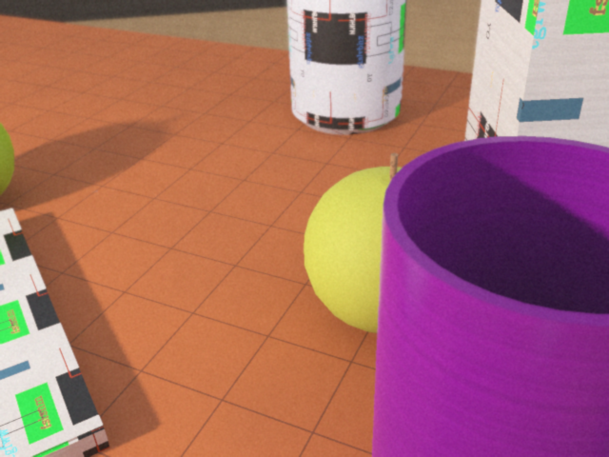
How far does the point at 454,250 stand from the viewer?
0.178 m

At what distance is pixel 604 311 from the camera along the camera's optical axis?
6.86 inches

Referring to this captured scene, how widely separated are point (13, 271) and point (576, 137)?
232mm

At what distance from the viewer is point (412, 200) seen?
15.6 cm

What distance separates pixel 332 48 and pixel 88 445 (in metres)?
0.246

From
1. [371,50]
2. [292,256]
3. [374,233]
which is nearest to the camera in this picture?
[374,233]

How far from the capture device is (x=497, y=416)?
12.4 cm

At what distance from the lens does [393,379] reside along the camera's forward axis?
0.146m

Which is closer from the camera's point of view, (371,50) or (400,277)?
(400,277)

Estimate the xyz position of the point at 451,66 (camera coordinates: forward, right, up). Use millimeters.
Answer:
(2377, 543, 600)

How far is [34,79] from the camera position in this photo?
491 mm

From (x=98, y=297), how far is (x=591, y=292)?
0.191 m

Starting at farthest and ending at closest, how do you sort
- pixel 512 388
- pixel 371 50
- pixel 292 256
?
pixel 371 50
pixel 292 256
pixel 512 388

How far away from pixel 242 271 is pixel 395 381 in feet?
0.483

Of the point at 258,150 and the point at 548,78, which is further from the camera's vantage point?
the point at 258,150

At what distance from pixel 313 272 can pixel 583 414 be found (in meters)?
0.125

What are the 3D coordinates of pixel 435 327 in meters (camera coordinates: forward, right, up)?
(0.123, 0.025, -0.019)

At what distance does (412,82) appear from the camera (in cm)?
46.3

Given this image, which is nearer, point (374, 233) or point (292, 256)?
point (374, 233)

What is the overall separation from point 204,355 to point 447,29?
8.963 feet

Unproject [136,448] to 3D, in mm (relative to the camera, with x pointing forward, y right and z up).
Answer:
(207, -54, -71)

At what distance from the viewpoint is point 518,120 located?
0.234m

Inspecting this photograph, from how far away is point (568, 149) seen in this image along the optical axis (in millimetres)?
160
